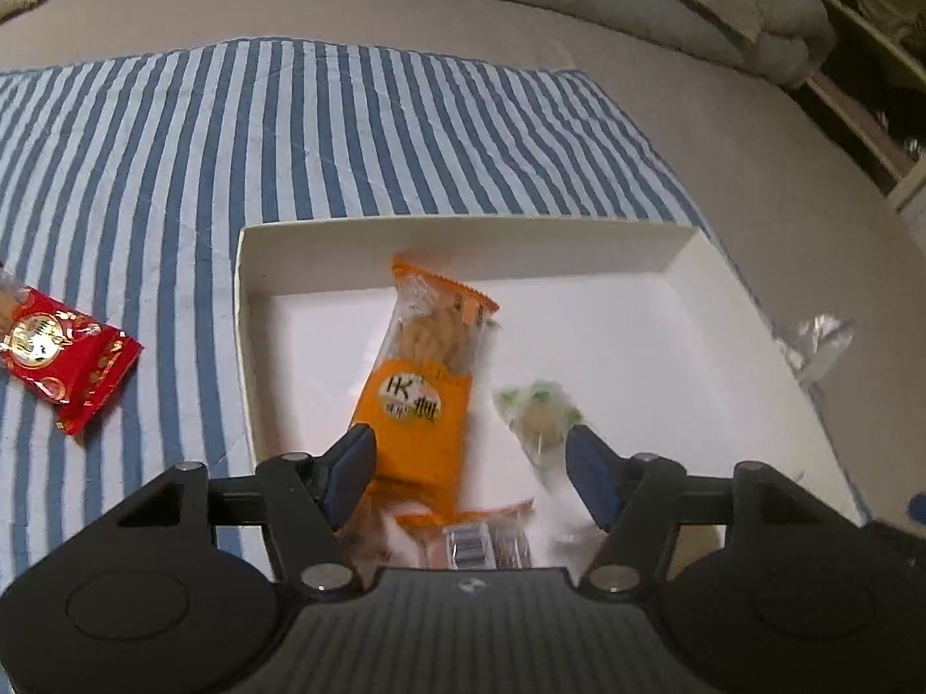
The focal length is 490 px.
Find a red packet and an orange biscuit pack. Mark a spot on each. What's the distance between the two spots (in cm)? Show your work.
Red packet: at (74, 359), depth ≈ 17.3 cm
Orange biscuit pack: at (419, 385), depth ≈ 20.5 cm
Difference across the image ≈ 16.5 cm
Depth difference = 20.5 - 17.3 = 3.2 cm
Total distance = √(difference across the image² + depth difference²) = √(16.5² + 3.2²) = 16.8 cm
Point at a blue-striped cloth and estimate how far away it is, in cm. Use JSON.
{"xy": [114, 181], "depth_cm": 25.2}
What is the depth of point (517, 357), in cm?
27.9
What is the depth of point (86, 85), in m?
0.279
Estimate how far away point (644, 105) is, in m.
0.617
